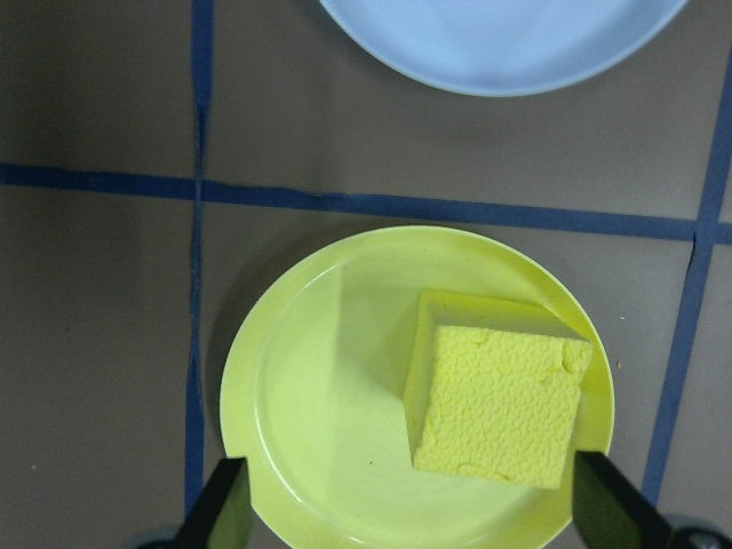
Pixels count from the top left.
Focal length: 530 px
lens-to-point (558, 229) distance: 25.2 centimeters
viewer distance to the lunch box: Not in view
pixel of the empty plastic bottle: No empty plastic bottle visible
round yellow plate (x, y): (320, 402)
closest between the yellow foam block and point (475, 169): The yellow foam block
